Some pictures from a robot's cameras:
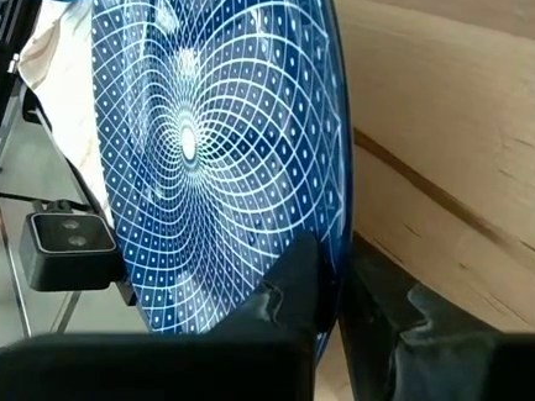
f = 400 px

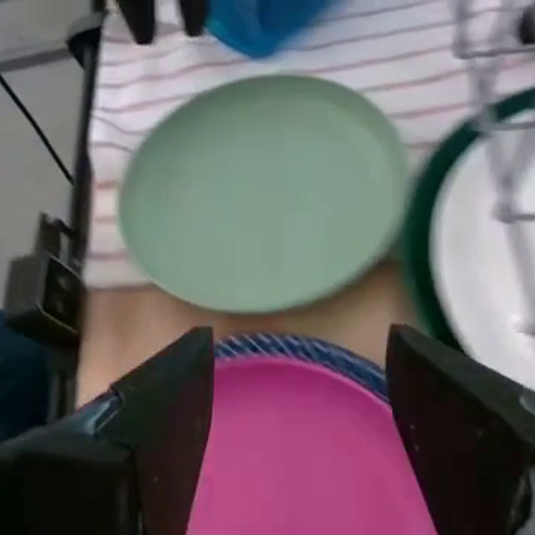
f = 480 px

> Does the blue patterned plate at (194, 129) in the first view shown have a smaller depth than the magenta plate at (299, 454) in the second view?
Yes.
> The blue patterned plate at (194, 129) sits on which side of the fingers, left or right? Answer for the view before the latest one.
left
